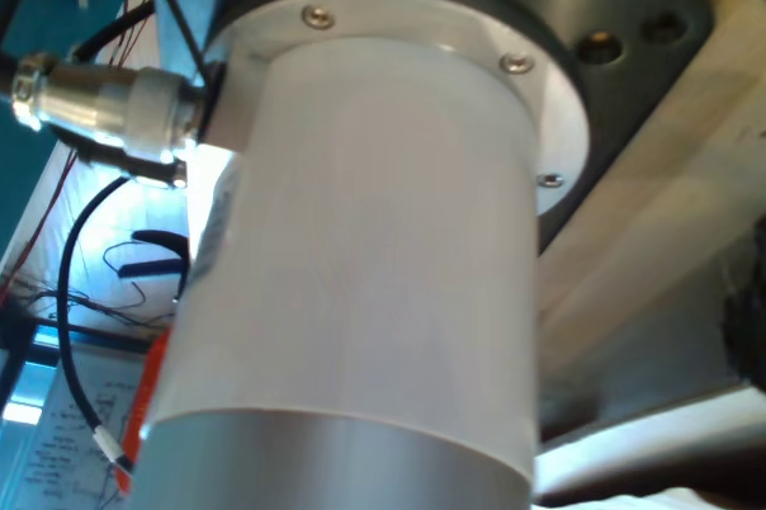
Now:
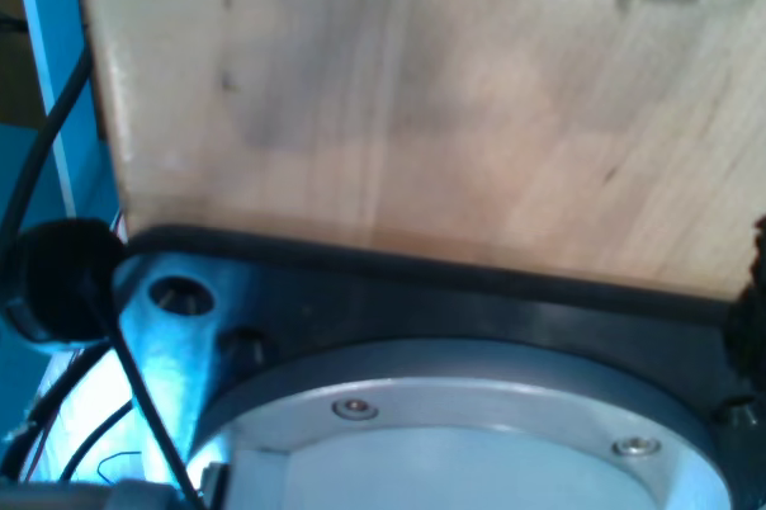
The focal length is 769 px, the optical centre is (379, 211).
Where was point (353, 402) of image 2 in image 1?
[316, 10]
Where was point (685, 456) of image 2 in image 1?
[552, 74]
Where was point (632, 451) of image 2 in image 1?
[514, 68]
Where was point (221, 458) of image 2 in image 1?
[221, 57]
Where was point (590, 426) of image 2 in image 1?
[482, 43]
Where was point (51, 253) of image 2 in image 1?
out of view
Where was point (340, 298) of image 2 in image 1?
out of view
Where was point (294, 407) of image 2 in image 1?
[273, 12]
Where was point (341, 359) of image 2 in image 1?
out of view
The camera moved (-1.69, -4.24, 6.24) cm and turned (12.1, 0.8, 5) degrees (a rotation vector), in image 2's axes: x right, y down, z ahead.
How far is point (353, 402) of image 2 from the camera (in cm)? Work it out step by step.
In image 1: (316, 10)
Lens distortion: small
Without the rotation = (316, 10) rotated by (-12.1, -0.8, -5) degrees = (297, 183)
Shift in y = 183 - 402 = -219 px
Pixels from centre = 183 - 211 = -28 px
Depth = (focal length * move down - pixels from centre * move ahead) / shift = (769 * (-4.24) - (-28) * 6.24) / (-219) = (-3260.56 - (-174.72)) / (-219) = -3085.84 / (-219) = 14.1 cm
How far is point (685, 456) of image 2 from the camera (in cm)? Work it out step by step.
In image 1: (552, 74)
Lens distortion: small
Without the rotation = (552, 74) rotated by (-12.1, -0.8, -5) degrees = (533, 224)
Shift in y = 224 - 456 = -232 px
Pixels from centre = 224 - 211 = 13 px
Depth = (focal length * move down - pixels from centre * move ahead) / shift = (769 * (-4.24) - 13 * 6.24) / (-232) = (-3260.56 - 81.12) / (-232) = -3341.68 / (-232) = 14.4 cm
